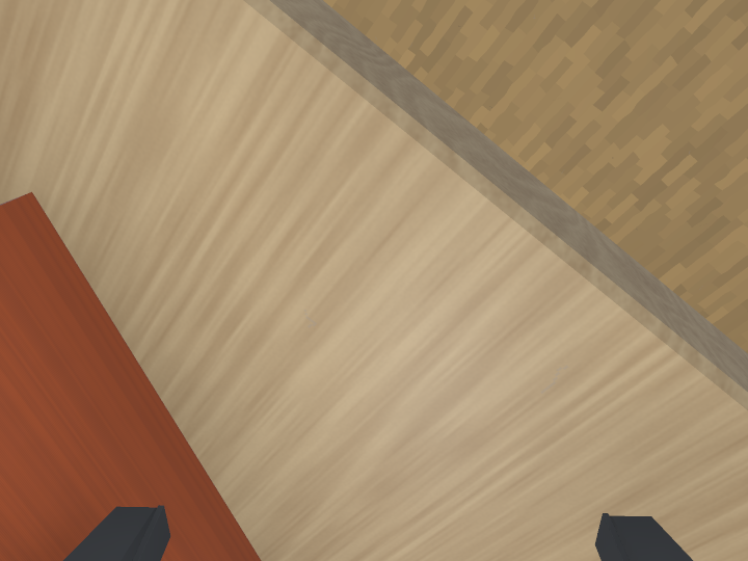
**need to line the fingers up with the spot at pixel [270, 391], which way, left or right?**
left

**How far left or right should I steer the arm to line up with the spot at pixel [315, 114] in cm? Just the number. Use signs: + is right.**
-1.1

**You're looking through the wrist camera. How would you move to aim straight at the spot at pixel [559, 275] in cm? Just the number. Positive means right and up.**
2.9, 4.4

**Going by the picture from the wrist, should the gripper shift up or shift down to point at the spot at pixel [315, 114]?**
up

**What forward advance puts the fingertips level with the spot at pixel [559, 275] in cm? Just the number.**
1.3

**Is the gripper going to be short of the spot at pixel [315, 114] even after moving 0.9 cm in the direction it points?**
Yes.

